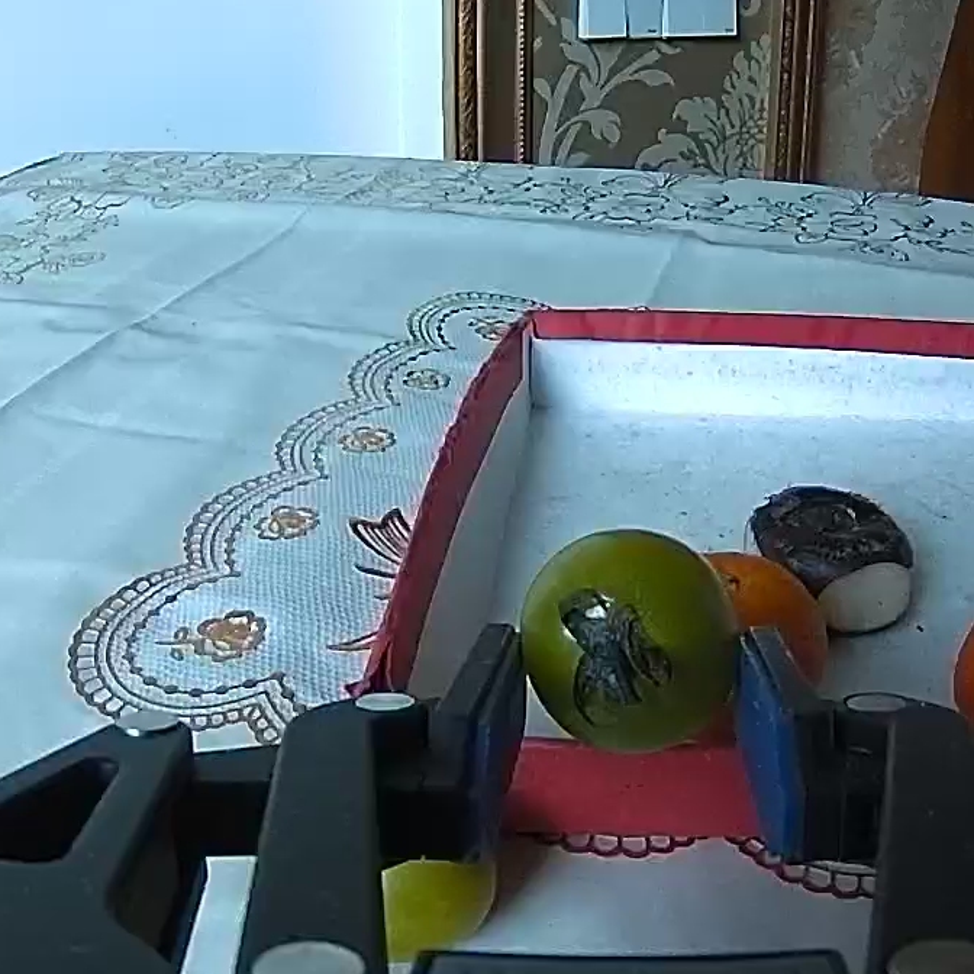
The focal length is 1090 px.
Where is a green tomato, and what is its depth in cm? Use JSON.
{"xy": [628, 626], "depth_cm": 14.1}
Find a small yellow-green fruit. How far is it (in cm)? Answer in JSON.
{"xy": [435, 900], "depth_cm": 16.0}
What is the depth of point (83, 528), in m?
0.286
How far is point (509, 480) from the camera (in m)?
0.311
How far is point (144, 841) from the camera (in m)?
0.074
